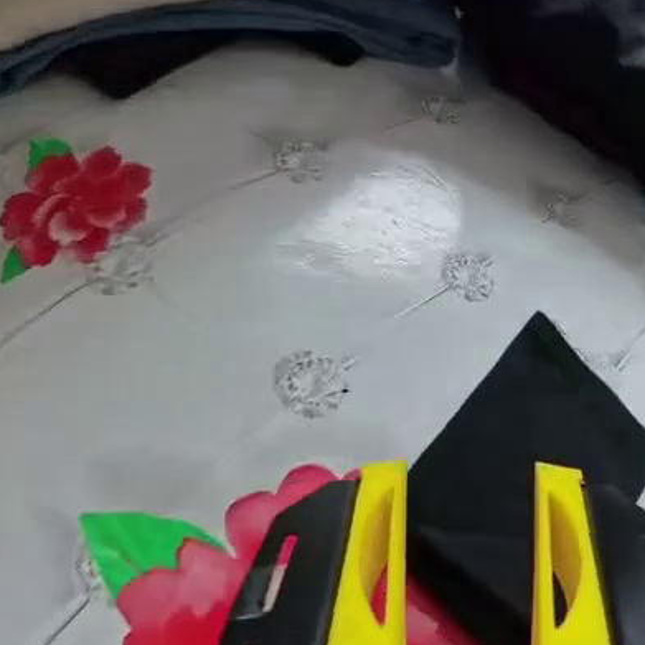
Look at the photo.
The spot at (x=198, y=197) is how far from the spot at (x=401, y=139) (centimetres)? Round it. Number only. 13
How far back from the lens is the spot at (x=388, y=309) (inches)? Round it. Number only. 9
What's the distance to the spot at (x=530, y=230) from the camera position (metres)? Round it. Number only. 0.29
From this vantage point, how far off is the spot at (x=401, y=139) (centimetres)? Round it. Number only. 30
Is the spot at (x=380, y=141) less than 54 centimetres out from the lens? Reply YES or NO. YES.
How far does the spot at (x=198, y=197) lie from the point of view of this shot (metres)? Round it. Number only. 0.25
